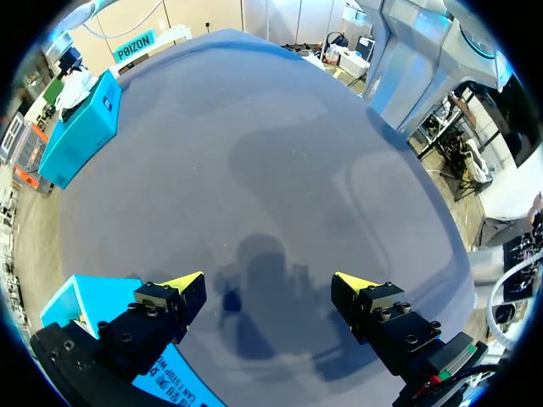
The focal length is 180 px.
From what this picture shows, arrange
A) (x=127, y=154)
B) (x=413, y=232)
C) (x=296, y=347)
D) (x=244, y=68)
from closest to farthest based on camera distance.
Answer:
(x=296, y=347), (x=413, y=232), (x=127, y=154), (x=244, y=68)

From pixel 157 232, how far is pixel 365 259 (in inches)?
13.57

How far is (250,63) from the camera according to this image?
0.43m

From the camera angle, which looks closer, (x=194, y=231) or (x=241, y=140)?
(x=194, y=231)

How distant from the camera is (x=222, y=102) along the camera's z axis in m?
0.36

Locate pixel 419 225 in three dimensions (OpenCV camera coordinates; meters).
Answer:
(0.303, 0.037, 0.269)

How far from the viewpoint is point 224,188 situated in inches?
11.21

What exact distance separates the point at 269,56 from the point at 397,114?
0.57 metres

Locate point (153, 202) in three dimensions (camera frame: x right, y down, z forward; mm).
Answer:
(-209, -10, 275)

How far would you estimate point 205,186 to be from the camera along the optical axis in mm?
285

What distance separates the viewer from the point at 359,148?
1.049 feet

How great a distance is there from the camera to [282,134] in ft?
1.06

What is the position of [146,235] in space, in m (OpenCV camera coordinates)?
(-0.214, 0.048, 0.255)

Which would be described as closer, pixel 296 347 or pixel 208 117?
pixel 296 347

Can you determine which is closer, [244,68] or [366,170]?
[366,170]

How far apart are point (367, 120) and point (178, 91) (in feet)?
1.68

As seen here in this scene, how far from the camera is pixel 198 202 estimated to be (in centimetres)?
27.6

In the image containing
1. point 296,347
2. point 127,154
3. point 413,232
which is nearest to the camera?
point 296,347

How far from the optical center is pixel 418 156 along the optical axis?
38.18 inches

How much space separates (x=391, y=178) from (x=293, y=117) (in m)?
0.24

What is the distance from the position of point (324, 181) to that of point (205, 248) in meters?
0.22

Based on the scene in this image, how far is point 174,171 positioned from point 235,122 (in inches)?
6.15

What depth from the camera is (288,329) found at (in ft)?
0.71
